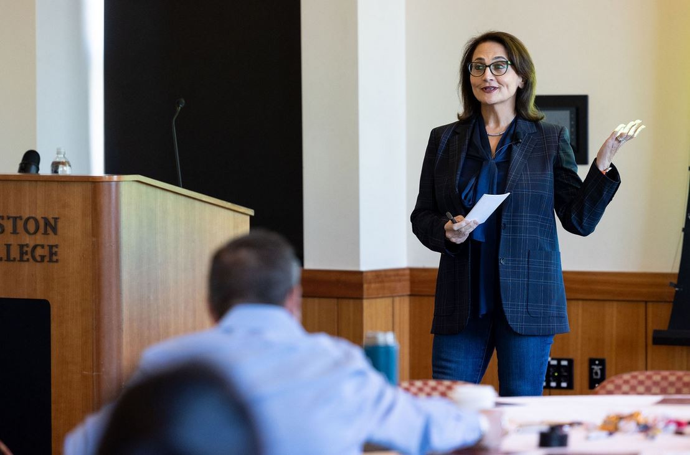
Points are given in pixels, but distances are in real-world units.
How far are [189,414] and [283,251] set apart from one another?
111 centimetres

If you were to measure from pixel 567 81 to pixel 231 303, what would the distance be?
22.9 ft

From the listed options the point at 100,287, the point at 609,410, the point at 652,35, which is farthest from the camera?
the point at 652,35

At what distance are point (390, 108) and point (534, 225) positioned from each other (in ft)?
13.1

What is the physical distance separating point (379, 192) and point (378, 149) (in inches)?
9.5

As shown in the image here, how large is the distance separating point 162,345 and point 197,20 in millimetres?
8593

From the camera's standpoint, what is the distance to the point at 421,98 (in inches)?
396

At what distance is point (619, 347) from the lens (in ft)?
30.6

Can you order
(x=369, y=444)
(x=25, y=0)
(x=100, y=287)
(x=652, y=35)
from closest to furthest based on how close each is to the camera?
(x=369, y=444) < (x=100, y=287) < (x=652, y=35) < (x=25, y=0)

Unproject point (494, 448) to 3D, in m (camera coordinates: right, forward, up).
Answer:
(0.27, 3.21, -0.41)

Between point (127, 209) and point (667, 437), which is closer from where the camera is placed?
point (667, 437)

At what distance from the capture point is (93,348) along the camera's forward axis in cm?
618

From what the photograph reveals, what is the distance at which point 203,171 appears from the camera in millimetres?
10797

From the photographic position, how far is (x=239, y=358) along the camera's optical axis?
2.38 m

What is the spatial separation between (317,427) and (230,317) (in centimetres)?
26

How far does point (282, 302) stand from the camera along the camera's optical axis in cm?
268

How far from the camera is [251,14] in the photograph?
34.9ft

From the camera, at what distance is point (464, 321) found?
5.90m

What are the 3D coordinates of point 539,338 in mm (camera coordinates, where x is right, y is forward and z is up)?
(659, 5895, -377)

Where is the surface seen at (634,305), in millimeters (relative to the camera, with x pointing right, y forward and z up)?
(1545, 9281, -415)

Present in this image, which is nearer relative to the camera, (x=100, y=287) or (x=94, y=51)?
(x=100, y=287)

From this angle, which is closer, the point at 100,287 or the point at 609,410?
the point at 609,410

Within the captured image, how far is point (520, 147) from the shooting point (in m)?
6.08
